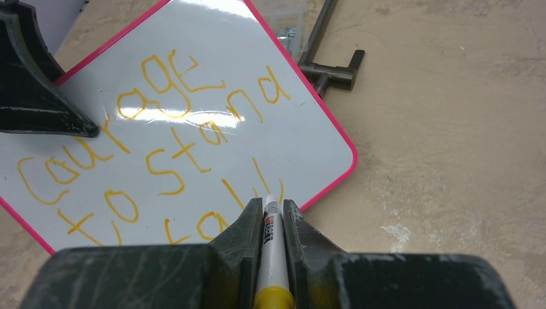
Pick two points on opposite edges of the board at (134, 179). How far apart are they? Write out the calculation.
Physical span ~ 34.6 cm
Opposite edges: (45, 247), (291, 60)
Apparent span = sqrt((291 - 45)**2 + (247 - 60)**2) = 309 px
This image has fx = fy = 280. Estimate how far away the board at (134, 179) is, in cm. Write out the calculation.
Distance from the camera = focal length * physical span / apparent span = 280 * 34.6 / 309 = 31.4 cm
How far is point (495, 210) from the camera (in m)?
0.309
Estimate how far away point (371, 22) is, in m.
0.450
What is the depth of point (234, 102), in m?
0.313
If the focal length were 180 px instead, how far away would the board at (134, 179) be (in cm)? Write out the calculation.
Distance from the camera = focal length * physical span / apparent span = 180 * 34.6 / 309 = 20.2 cm
